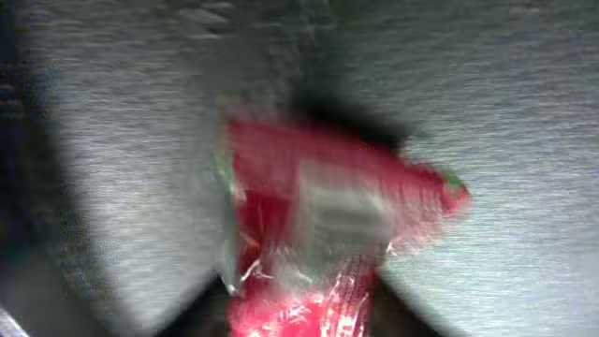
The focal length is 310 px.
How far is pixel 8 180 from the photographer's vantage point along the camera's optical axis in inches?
3.36

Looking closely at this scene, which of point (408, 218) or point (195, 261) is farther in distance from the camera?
point (195, 261)

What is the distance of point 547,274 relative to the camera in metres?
0.098

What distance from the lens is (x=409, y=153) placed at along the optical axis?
8.0cm

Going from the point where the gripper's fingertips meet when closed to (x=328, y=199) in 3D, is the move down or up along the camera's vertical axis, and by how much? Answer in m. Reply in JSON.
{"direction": "up", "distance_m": 0.027}

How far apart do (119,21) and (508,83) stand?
9.1 cm

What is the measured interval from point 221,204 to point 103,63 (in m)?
0.045

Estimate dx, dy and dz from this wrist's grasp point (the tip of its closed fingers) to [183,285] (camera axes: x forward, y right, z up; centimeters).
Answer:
(0.9, -3.9, -0.6)

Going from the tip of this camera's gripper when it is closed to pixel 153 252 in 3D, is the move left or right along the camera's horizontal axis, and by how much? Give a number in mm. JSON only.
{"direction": "left", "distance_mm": 46}

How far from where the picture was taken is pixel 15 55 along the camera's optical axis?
0.070 m

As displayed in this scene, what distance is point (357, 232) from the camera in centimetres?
6.8

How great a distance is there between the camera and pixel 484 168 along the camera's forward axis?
0.268ft

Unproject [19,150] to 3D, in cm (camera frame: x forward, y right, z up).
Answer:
(8.2, -7.6, 0.5)

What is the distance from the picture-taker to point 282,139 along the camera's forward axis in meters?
0.067

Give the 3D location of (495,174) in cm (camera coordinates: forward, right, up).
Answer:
(8.3, 5.3, -0.1)

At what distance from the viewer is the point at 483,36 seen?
0.067 meters

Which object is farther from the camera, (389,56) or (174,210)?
(174,210)

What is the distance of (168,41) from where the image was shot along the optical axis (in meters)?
0.069

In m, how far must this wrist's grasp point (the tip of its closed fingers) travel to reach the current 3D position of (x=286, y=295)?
0.024

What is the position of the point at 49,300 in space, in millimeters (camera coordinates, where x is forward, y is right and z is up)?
(93, -77, -40)

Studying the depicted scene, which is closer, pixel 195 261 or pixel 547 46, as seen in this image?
pixel 547 46

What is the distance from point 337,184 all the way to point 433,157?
32 mm

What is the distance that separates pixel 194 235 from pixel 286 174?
45 mm

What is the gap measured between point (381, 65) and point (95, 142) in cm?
7.6
